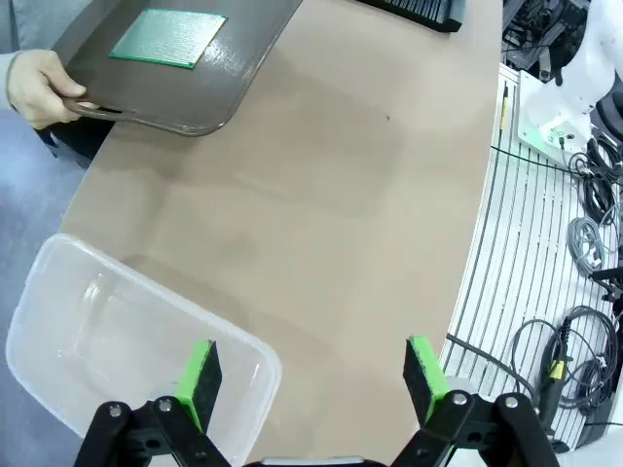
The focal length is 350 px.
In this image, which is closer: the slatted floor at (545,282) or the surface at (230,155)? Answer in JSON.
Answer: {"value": "surface at (230,155)"}
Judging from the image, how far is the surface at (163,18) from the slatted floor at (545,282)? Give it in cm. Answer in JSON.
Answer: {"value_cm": 82.1}
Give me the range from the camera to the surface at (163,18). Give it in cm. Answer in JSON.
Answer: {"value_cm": 31.8}
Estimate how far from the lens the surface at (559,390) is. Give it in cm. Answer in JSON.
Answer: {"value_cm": 53.5}
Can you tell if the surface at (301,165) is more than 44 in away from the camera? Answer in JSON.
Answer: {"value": false}
